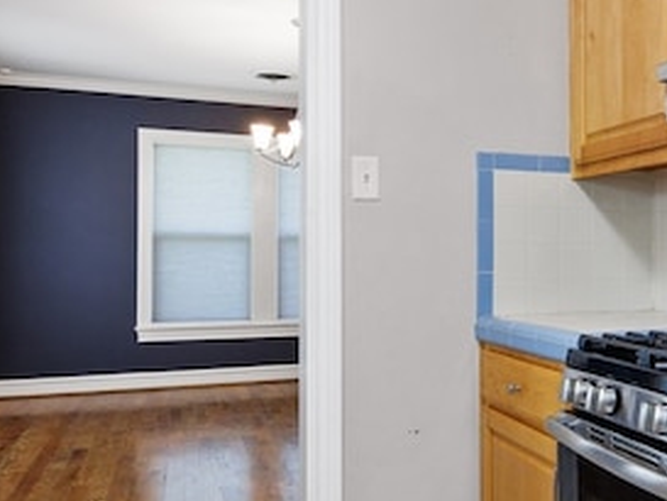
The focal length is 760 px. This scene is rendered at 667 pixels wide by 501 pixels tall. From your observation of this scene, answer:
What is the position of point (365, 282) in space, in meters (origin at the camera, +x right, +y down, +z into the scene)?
(0.10, 0.09, 2.10)

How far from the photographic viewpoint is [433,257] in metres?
2.14

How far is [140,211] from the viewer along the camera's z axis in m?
6.32

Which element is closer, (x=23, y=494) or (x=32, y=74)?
(x=23, y=494)

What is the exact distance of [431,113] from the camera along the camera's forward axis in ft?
7.03

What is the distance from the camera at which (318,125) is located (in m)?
2.08

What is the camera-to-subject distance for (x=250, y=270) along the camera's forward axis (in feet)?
21.6

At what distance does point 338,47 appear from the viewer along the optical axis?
6.83 feet

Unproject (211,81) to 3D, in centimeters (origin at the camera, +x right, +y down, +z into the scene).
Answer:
(-87, -127, 614)

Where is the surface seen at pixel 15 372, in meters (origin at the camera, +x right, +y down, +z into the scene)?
(-2.23, 0.90, 6.18)

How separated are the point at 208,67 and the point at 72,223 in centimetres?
162

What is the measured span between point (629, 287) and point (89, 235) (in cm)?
485

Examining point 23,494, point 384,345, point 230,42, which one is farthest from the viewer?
point 230,42

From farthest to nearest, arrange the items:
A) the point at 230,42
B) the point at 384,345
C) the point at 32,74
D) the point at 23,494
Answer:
the point at 32,74 > the point at 230,42 > the point at 23,494 > the point at 384,345

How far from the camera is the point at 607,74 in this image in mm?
1998

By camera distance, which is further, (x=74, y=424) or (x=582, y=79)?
(x=74, y=424)

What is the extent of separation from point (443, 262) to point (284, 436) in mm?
2832

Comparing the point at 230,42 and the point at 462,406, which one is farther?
the point at 230,42

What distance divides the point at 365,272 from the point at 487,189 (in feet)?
1.41

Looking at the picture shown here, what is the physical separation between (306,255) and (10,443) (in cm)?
342

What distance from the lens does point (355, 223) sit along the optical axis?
2097 mm

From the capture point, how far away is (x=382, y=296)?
211 centimetres

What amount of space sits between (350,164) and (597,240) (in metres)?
0.79
